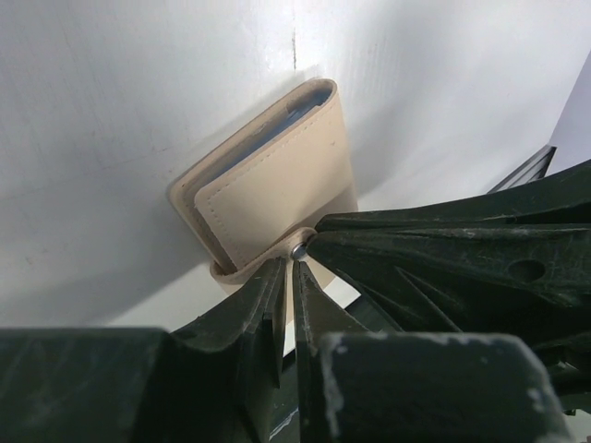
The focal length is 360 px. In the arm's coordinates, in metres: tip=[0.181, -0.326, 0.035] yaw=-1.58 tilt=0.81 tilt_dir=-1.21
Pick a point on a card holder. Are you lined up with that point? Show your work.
Card holder: at (253, 198)
Where the gripper would land if it went straight down: (248, 235)
Gap right in the picture ≈ -0.008 m
Gap up in the picture ≈ 0.031 m
Picture right, in the arm's axes = (cos(yaw), sin(yaw)) = (cos(-1.58), sin(-1.58)) = (-0.009, -1.000)
Picture up, in the arm's axes = (-sin(yaw), cos(yaw)) = (1.000, -0.009)
Move = gap right × picture right + gap up × picture up = -0.008 × (-0.009, -1.000) + 0.031 × (1.000, -0.009) = (0.031, 0.008) m
Target = tip + move = (0.181, -0.326) + (0.031, 0.008) = (0.212, -0.318) m
Distance to move = √(0.031² + 0.008²) = 0.032 m
Lined up (within 0.02 m)? 0.032 ≥ 0.02, so no
